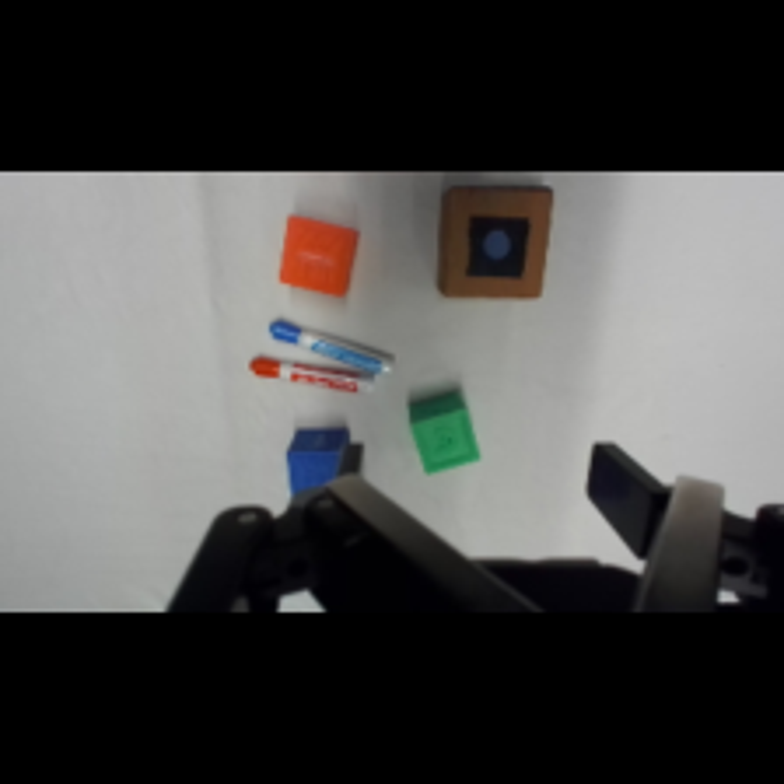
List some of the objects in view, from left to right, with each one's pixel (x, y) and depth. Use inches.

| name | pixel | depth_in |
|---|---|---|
| blue cube | [313, 456] | 16.3 |
| orange cube | [316, 257] | 13.9 |
| red marker | [337, 379] | 16.9 |
| blue marker | [372, 362] | 16.7 |
| green cube | [442, 428] | 16.2 |
| brown wooden box | [460, 208] | 14.0 |

